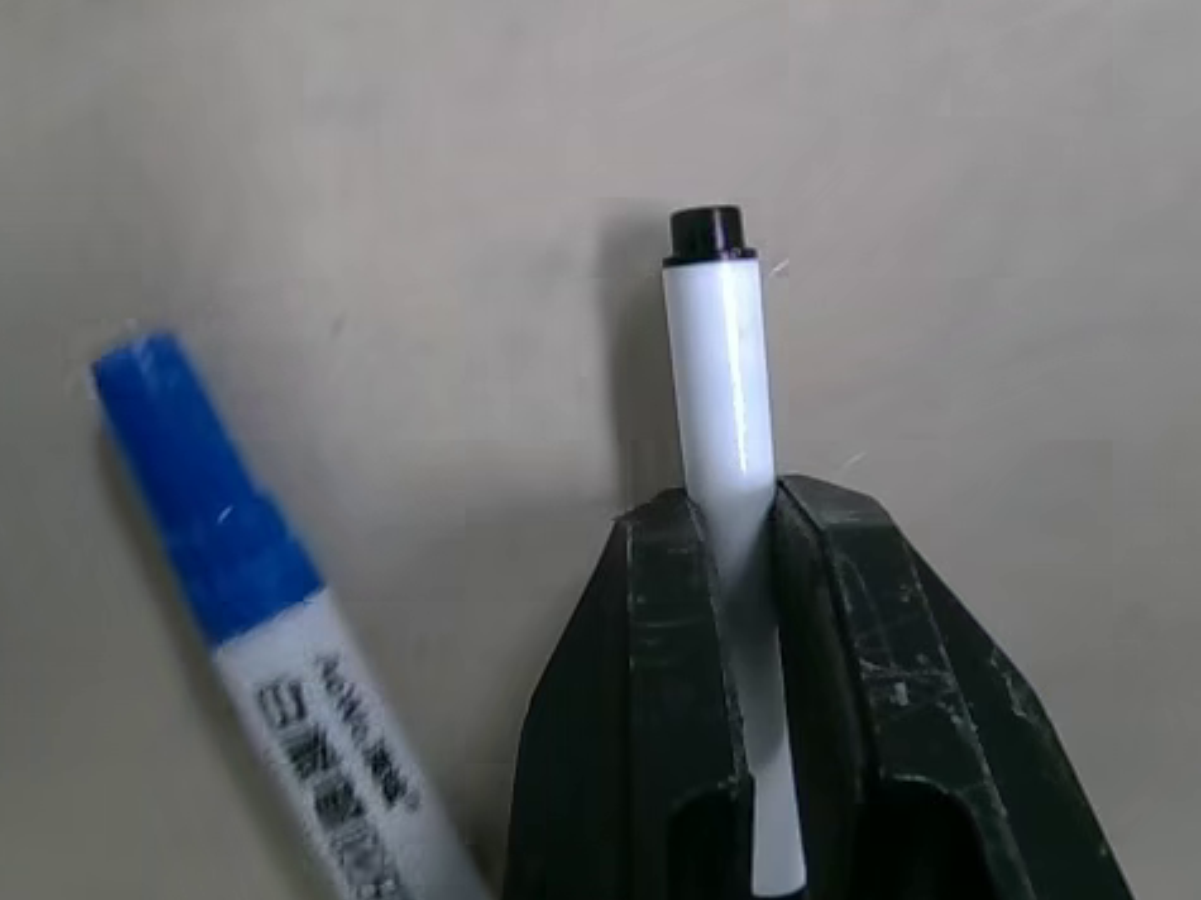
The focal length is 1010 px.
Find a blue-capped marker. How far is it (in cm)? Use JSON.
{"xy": [319, 726], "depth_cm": 10.0}
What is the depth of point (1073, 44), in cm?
10.6
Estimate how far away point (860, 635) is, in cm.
7.1
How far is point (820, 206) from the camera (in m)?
0.107
